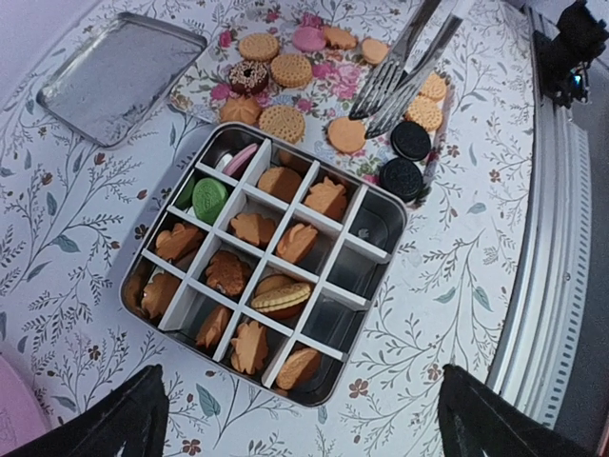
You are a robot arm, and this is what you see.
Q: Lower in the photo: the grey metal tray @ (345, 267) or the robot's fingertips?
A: The robot's fingertips.
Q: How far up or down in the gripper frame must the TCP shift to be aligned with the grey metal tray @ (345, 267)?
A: 76 millimetres down.
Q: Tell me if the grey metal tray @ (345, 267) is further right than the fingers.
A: Yes.
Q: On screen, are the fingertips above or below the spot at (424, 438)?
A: Above.
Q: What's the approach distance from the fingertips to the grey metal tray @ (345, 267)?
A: Roughly 189 millimetres.
